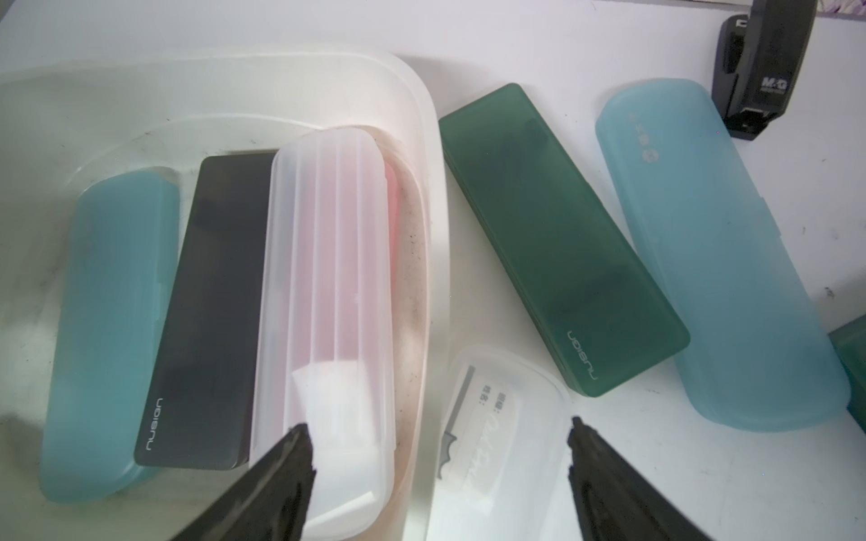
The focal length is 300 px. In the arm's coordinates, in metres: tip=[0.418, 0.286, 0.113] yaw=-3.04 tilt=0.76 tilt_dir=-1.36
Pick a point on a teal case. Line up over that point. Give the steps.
Teal case: pixel (609, 323)
Going straight down, the gripper lands at: (451, 403)
Offset right in the picture: about 0.093 m
Offset up in the picture: about 0.045 m
Picture right, in the arm's axes = (cos(yaw), sin(yaw)) = (cos(-3.04), sin(-3.04)) = (-0.995, -0.101)
Picture up, in the arm's axes = (-sin(yaw), cos(yaw)) = (0.101, -0.995)
Move = offset right * picture right + offset up * picture up = 0.093 * (-0.995, -0.101) + 0.045 * (0.101, -0.995) = (-0.088, -0.054) m
Goal = tip + move = (0.418, 0.286) + (-0.088, -0.054) = (0.330, 0.232) m
Distance to move = sqrt((-0.088)^2 + (-0.054)^2) = 0.103 m
Lined up before moving (within 0.02 m)? 0.103 >= 0.02, so no
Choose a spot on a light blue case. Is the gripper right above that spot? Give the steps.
Light blue case: pixel (762, 373)
Going straight down, the gripper lands at: (451, 403)
Offset right in the picture: about 0.174 m
Offset up in the picture: about 0.019 m
Picture right, in the arm's axes = (cos(yaw), sin(yaw)) = (cos(-3.04), sin(-3.04)) = (-0.995, -0.101)
Picture up, in the arm's axes = (-sin(yaw), cos(yaw)) = (0.101, -0.995)
Move = offset right * picture right + offset up * picture up = 0.174 * (-0.995, -0.101) + 0.019 * (0.101, -0.995) = (-0.171, -0.036) m
Goal = tip + move = (0.418, 0.286) + (-0.171, -0.036) = (0.247, 0.250) m
Distance to move = sqrt((-0.171)^2 + (-0.036)^2) = 0.175 m
Lined up (within 0.02 m)? 0.175 >= 0.02, so no
